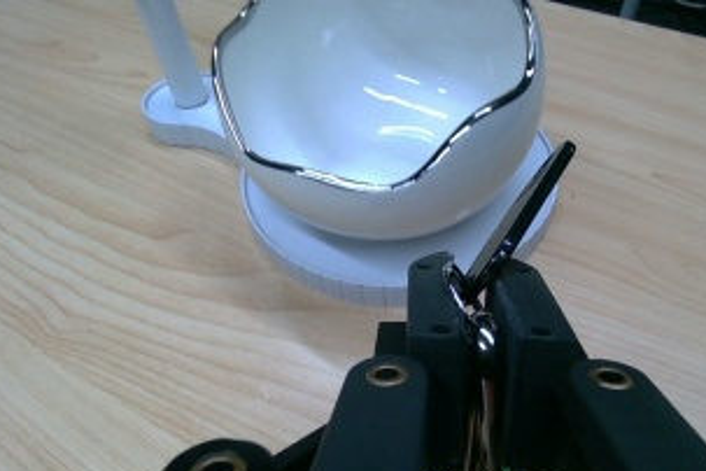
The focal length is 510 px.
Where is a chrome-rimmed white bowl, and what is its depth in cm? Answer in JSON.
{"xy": [383, 92], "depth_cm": 26.8}
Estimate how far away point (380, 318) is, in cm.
23.0
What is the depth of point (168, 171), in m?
0.290
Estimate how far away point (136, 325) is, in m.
0.228
